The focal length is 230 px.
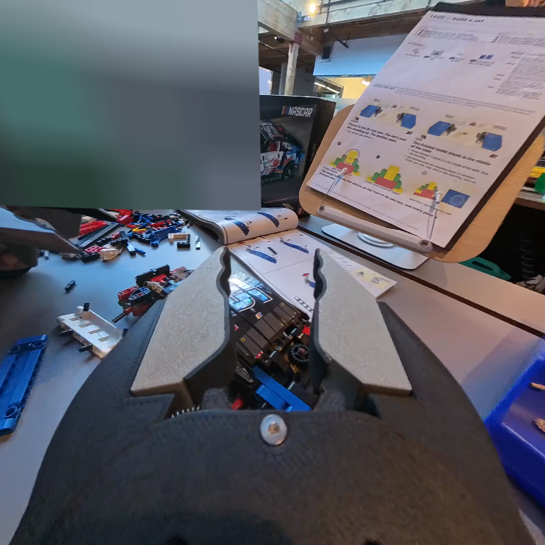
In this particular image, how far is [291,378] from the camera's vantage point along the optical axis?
0.173 m

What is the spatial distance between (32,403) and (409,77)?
698 mm

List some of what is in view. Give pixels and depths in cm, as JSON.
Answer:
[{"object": "stand", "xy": [427, 147], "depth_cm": 39.7}]

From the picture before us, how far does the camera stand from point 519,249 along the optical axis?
127.9 cm

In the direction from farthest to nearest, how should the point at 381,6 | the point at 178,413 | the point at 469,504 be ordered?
1. the point at 381,6
2. the point at 178,413
3. the point at 469,504

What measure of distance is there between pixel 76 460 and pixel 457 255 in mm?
468

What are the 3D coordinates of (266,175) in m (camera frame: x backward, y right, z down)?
(-0.651, -0.017, -0.275)

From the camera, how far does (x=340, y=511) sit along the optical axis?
0.129 feet

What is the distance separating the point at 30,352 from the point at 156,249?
217 millimetres

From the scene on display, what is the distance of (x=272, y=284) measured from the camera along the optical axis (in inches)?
13.64

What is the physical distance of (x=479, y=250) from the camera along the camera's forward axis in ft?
1.160

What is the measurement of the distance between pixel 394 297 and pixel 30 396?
1.412ft

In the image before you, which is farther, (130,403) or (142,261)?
(142,261)

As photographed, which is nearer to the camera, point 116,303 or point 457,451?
point 457,451

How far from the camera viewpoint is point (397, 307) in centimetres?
34.2

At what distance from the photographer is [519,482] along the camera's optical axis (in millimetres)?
168

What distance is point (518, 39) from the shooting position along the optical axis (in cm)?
38.2

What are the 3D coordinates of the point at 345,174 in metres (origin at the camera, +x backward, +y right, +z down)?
(-0.461, 0.146, -0.198)
